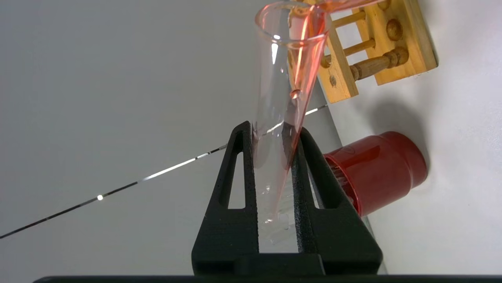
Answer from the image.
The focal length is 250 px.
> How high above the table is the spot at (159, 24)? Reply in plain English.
Its height is 20.9 cm.
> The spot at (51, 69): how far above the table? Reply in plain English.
Its height is 37.8 cm.
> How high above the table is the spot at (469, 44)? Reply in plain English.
Its height is 0.0 cm.
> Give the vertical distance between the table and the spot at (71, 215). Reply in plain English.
It's 44.4 cm up.
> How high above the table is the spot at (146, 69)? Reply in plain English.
It's 25.5 cm up.
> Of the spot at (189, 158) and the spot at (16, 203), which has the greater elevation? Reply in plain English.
It's the spot at (16, 203).
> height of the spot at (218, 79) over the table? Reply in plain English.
Its height is 15.6 cm.
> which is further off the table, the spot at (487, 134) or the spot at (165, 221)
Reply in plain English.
The spot at (165, 221) is higher.
